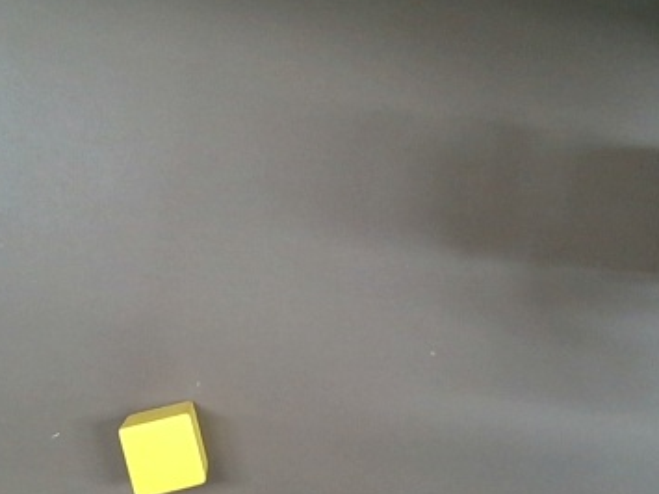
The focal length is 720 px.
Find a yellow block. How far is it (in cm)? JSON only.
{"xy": [160, 437], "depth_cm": 47.9}
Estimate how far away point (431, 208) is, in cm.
52.2
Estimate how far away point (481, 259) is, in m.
0.524
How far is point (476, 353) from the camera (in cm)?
52.7
